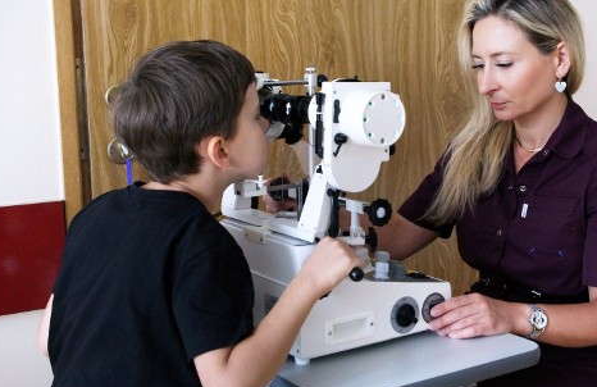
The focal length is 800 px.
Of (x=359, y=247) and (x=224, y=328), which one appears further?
(x=359, y=247)

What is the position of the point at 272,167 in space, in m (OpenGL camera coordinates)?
(-0.07, 0.07, -2.05)

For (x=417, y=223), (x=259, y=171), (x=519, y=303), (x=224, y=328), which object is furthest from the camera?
(x=417, y=223)

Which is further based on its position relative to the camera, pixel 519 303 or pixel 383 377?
pixel 519 303

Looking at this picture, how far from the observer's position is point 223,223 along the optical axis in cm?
153

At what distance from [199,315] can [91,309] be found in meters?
0.19

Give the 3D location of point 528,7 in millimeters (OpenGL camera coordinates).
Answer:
(463, 375, -1607)

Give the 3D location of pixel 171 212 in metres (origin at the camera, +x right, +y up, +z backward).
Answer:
(-0.18, -0.03, -1.16)

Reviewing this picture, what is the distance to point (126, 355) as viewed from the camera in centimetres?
113

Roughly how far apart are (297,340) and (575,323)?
1.86ft

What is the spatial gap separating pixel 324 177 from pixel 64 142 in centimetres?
74

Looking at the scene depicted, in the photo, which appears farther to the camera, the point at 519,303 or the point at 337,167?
the point at 519,303

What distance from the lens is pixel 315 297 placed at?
3.78 feet

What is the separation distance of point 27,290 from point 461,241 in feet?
3.18

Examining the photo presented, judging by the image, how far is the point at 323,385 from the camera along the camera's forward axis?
119 cm

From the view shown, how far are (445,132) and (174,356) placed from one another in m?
1.44

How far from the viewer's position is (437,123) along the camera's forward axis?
2.35m

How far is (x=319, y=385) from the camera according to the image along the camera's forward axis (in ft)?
3.90

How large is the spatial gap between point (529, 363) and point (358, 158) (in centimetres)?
44

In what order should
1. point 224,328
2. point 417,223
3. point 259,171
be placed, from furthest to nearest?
point 417,223
point 259,171
point 224,328

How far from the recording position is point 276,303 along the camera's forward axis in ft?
4.11

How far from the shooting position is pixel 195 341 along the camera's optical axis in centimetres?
108

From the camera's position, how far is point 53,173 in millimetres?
1796
